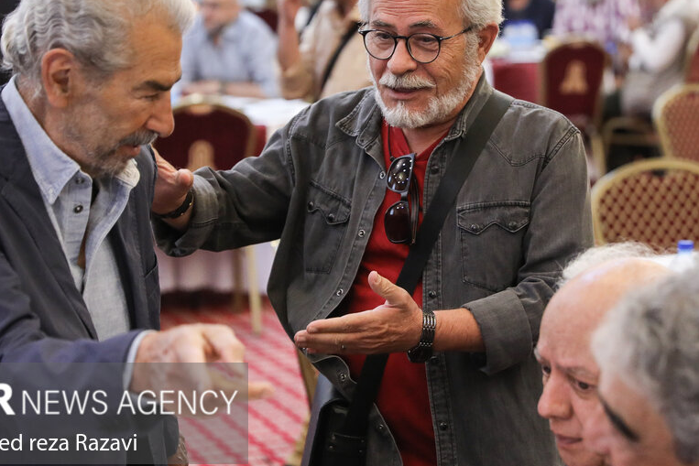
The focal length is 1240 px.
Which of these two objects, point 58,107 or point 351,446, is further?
point 351,446

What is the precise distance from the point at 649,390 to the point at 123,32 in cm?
78

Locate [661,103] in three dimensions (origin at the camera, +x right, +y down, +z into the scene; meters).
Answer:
(1.31, -0.54, 5.14)

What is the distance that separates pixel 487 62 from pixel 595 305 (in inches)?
239

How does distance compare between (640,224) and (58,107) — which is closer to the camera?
(58,107)

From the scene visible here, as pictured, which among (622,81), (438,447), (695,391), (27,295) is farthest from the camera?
(622,81)

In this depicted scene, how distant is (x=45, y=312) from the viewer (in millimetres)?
1559

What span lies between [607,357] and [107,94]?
0.72 meters

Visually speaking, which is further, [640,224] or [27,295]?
[640,224]

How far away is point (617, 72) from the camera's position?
30.2 ft

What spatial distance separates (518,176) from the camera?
201 centimetres

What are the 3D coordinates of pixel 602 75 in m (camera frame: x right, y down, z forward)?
(1.53, -0.95, 7.39)

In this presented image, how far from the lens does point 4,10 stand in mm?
3438

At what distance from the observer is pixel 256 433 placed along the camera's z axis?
4.33 metres

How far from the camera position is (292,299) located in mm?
2136

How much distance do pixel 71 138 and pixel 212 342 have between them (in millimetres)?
468

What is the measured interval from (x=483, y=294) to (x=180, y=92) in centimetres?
506

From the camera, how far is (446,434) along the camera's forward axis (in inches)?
79.1

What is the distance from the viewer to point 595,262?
5.68 ft

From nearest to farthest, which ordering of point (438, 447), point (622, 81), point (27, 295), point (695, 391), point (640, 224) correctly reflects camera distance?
1. point (695, 391)
2. point (27, 295)
3. point (438, 447)
4. point (640, 224)
5. point (622, 81)

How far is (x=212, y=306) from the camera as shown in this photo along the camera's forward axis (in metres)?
5.95

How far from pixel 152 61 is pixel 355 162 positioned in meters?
0.61

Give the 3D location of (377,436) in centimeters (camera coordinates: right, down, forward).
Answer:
(5, 34, 206)
